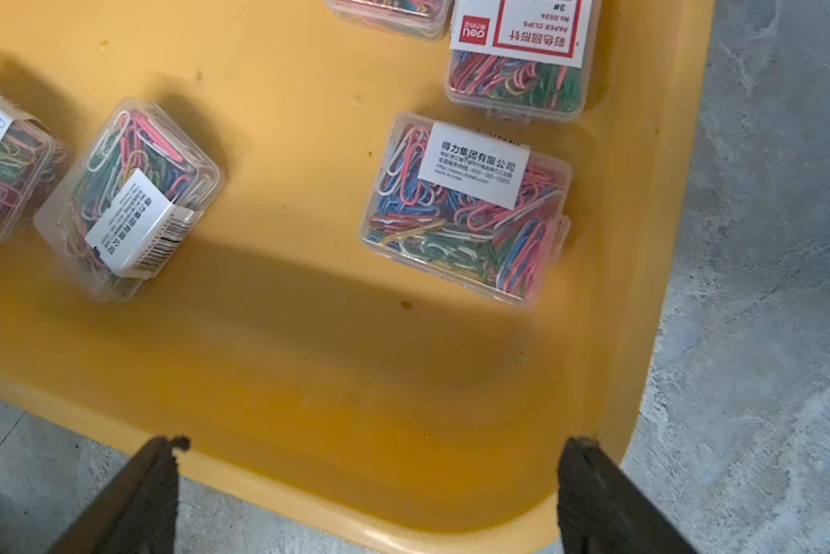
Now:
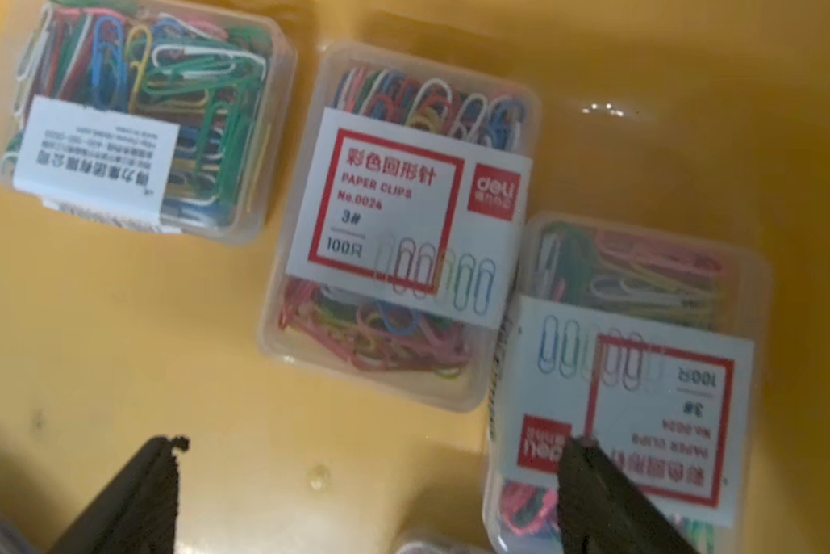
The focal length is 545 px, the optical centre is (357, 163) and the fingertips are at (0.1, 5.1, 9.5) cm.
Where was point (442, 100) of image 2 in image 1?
out of view
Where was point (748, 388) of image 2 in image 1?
out of view
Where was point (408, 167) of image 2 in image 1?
out of view
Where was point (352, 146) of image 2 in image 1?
out of view
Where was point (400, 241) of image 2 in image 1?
out of view
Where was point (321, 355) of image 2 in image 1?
[357, 3]
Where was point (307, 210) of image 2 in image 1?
out of view
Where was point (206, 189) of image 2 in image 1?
out of view
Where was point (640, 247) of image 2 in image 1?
out of view
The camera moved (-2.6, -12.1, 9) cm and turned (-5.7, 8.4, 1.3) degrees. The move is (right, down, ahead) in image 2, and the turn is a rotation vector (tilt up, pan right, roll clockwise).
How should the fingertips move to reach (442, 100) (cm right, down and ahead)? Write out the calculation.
Same point in image 1: out of view, so can't triangulate
Depth by eye ~ 12.2 cm
Right of the camera = (x - centre x) * depth / focal length = (442 - 357) * 12.2 / 545 = 1.9 cm
Down from the camera = (y - centre y) * depth / focal length = (100 - 163) * 12.2 / 545 = -1.4 cm
Offset = (right, down, depth) - fingertips = (1.9, -1.4, 12.2) - (0.1, 5.1, 9.5) = (1.8, -6.5, 2.7) cm
If I closed now, would that point be between the fingertips? no
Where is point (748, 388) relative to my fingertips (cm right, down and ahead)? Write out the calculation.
Same point in image 1: out of view, so can't triangulate
Depth by eye ~ 11.2 cm
Right of the camera ~ 8.0 cm
Down from the camera ~ 4.3 cm
Offset = (right, down, depth) - fingertips = (8.0, 4.3, 11.2) - (0.1, 5.1, 9.5) = (7.9, -0.8, 1.7) cm
If I closed now, would that point be between the fingertips? no
